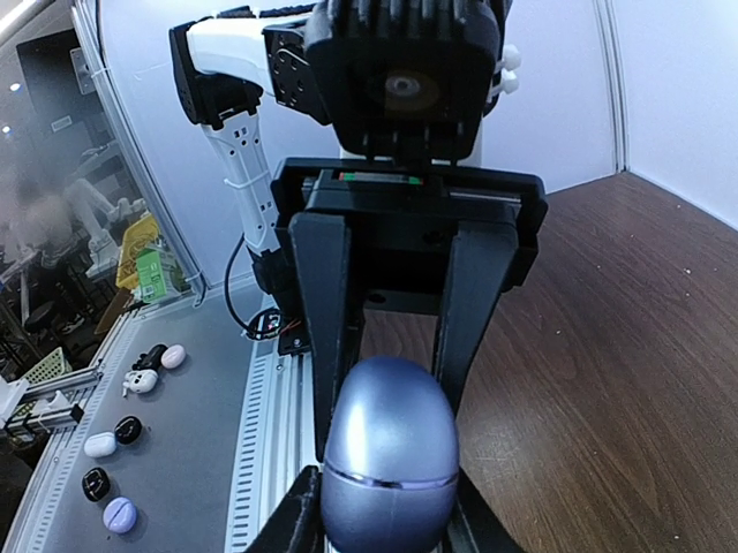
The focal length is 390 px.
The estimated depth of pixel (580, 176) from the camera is 80.5 centimetres.
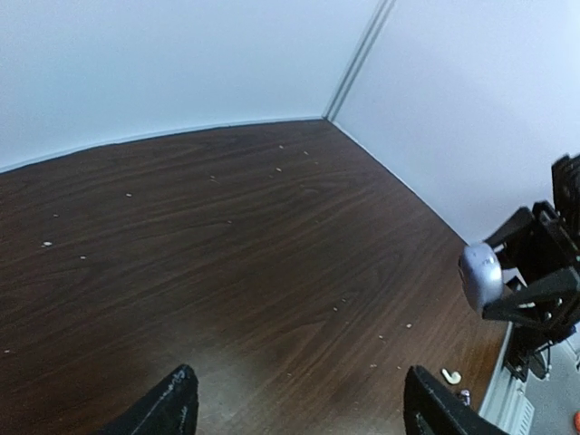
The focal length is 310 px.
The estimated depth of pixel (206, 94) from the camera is 54.9 centimetres.
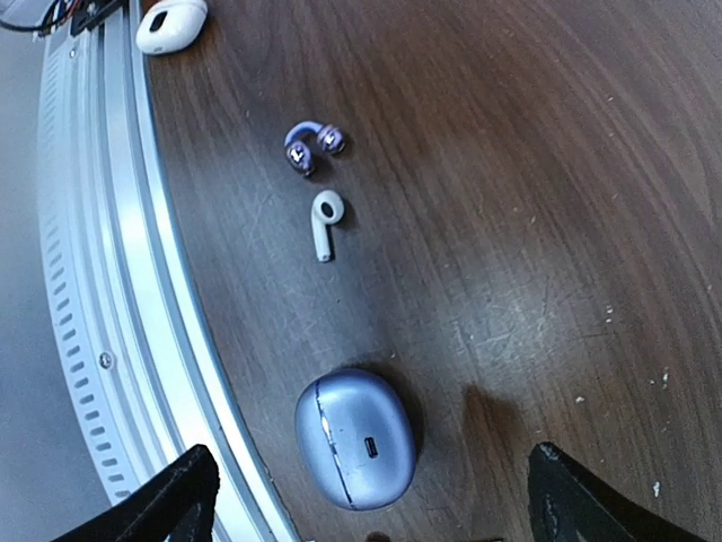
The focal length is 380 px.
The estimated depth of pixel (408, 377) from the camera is 16.6 centimetres.
